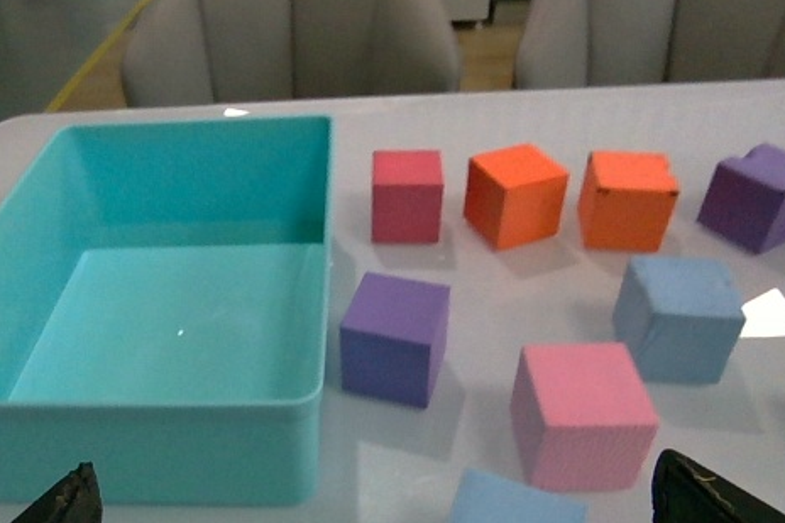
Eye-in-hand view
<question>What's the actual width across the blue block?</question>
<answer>8.3 cm</answer>
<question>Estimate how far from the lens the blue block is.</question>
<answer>40.9 cm</answer>
